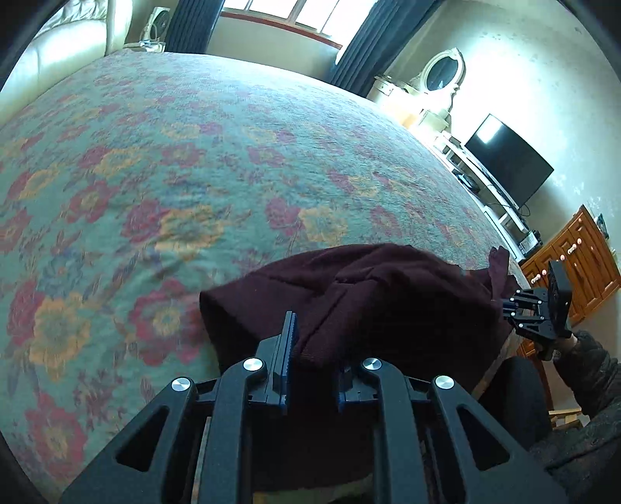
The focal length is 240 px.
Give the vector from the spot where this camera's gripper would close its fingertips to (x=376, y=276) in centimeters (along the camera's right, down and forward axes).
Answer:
(4.0, -2.5, 1.0)

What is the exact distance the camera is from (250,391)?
67 mm

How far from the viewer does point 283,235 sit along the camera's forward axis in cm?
27.8

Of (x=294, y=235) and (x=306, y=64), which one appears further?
(x=306, y=64)

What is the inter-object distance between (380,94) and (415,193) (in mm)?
2699

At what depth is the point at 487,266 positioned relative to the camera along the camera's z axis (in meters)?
0.531

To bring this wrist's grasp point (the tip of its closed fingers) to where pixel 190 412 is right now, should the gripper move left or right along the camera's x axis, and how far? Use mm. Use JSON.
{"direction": "left", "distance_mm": 36}

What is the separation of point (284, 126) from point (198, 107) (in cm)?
20.8

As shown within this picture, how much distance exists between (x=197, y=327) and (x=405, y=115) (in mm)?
2778

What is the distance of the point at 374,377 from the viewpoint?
0.073m

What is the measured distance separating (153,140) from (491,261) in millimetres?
861

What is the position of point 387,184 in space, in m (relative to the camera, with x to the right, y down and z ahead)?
(0.177, -0.176, 0.514)

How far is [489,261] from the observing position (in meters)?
0.562

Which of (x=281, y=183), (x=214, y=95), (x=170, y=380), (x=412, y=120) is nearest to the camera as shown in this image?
(x=170, y=380)

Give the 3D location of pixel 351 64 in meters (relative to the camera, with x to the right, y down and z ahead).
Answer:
(0.502, -2.458, 2.201)

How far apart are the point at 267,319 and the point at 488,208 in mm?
2098

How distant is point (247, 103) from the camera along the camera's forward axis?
0.499 meters

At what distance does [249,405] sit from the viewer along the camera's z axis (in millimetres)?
61

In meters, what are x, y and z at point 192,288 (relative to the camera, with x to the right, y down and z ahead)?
(-0.106, 0.025, 0.194)

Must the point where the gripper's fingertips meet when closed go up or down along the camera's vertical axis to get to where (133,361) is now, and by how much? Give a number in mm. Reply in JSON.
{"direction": "down", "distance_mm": 43}

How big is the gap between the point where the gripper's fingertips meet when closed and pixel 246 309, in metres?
0.052

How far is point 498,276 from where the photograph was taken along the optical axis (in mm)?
507

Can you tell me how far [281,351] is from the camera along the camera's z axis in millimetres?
86

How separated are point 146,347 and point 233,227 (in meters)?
0.159

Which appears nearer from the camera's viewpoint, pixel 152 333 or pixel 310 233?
pixel 152 333

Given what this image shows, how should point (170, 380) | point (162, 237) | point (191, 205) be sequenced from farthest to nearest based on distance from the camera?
point (191, 205) > point (162, 237) > point (170, 380)

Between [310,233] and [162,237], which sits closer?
[162,237]
